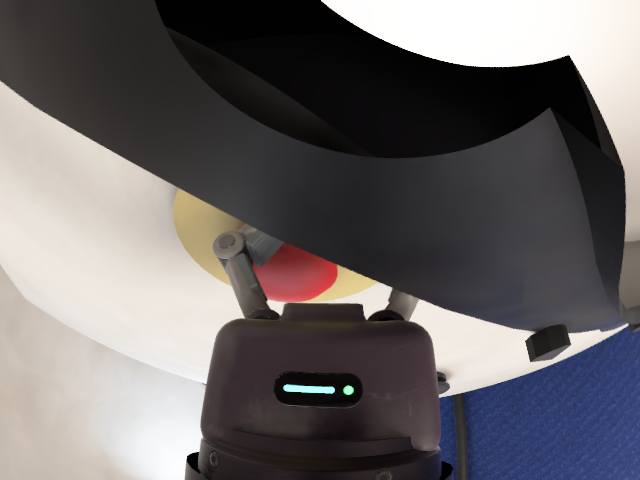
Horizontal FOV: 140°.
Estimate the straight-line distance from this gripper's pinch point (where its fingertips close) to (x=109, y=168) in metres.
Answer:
0.144

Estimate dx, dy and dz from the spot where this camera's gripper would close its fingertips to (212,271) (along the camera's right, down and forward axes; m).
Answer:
(-0.080, 0.041, 0.054)

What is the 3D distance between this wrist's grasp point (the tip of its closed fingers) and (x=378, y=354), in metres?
0.079

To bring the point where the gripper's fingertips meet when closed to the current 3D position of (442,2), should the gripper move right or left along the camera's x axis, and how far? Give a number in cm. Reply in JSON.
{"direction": "right", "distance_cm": 3.6}

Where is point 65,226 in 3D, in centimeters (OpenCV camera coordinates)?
(-25.5, -1.4, 17.4)

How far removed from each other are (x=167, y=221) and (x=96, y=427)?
6.741 feet

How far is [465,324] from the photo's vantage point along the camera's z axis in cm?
28.9

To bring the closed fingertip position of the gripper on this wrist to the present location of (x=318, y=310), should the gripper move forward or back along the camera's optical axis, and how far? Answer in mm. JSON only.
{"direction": "back", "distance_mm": 52}

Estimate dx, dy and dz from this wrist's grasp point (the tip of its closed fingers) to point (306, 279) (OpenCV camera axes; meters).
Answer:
(-0.011, 0.038, 0.011)

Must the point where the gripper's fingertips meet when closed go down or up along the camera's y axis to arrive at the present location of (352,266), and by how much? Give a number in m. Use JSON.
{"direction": "down", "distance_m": 0.022}

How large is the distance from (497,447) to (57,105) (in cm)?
187.0

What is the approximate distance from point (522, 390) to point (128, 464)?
2609mm

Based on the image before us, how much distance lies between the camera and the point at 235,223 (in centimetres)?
13.4

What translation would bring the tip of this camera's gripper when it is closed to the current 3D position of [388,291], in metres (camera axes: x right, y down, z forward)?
(0.056, 0.064, 0.104)

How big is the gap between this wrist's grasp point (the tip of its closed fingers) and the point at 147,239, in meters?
0.159

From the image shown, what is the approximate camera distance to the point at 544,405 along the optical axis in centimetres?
87.8

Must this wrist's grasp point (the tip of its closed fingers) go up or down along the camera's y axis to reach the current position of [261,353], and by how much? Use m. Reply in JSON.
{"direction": "down", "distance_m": 0.045}

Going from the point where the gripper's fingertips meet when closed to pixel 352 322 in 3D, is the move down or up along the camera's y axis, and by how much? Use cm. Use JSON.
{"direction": "down", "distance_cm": 3.9}

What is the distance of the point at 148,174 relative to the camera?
132 mm

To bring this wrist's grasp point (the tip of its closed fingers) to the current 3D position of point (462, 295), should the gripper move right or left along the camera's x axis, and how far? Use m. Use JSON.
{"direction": "right", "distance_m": 0.020}
